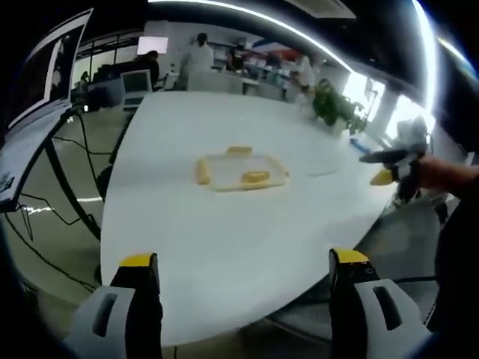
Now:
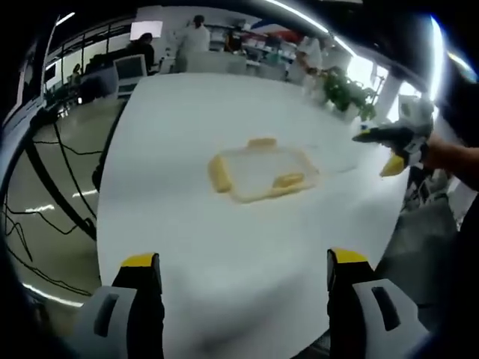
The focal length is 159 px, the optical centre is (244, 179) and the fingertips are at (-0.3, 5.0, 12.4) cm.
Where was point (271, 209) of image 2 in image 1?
[241, 199]
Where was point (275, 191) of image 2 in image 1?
[246, 186]
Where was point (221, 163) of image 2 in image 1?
[203, 163]
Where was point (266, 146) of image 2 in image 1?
[243, 153]
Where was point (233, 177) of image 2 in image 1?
[211, 174]
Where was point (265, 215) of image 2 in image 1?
[233, 202]
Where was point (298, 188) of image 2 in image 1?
[267, 184]
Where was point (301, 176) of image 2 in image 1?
[265, 174]
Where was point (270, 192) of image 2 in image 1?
[242, 186]
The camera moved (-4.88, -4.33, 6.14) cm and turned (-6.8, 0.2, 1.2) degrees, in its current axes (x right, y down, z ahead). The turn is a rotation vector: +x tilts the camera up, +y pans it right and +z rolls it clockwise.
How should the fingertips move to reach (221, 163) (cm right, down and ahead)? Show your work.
Same point in image 1: (203, 163)
Lens distortion: small
Without the rotation = (203, 163) rotated by (6.8, -0.2, -1.2) degrees = (201, 144)
Disparity in x = 201 - 221 = -20 px
Pixels from centre = 201 - 244 = -43 px
Depth = (focal length * move right - pixels from centre * move ahead) / disparity = (159 * (-4.88) - (-43) * 6.14) / (-20) = (-775.92 - (-264.02)) / (-20) = -511.9 / (-20) = 25.6 cm
Right of the camera ~ -3.6 cm
Down from the camera ~ -2.7 cm
Offset = (right, down, depth) - fingertips = (-3.6, -2.7, 25.6) - (-0.3, 5.0, 12.4) = (-3.3, -7.7, 13.2) cm
Would closing now pinch that exact spot? no
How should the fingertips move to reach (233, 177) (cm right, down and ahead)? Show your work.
Same point in image 1: (211, 174)
Lens distortion: small
Without the rotation = (211, 174) rotated by (6.8, -0.2, -1.2) degrees = (210, 156)
Disparity in x = 210 - 233 = -23 px
Pixels from centre = 210 - 244 = -34 px
Depth = (focal length * move right - pixels from centre * move ahead) / disparity = (159 * (-4.88) - (-34) * 6.14) / (-23) = (-775.92 - (-208.76)) / (-23) = -567.16 / (-23) = 24.7 cm
Right of the camera = (x - centre x) * depth / focal length = (233 - 244) * 24.7 / 159 = -1.7 cm
Down from the camera = (y - centre y) * depth / focal length = (177 - 179) * 24.7 / 159 = -0.3 cm
Offset = (right, down, depth) - fingertips = (-1.7, -0.3, 24.7) - (-0.3, 5.0, 12.4) = (-1.4, -5.3, 12.3) cm
Would closing now pinch that exact spot? no
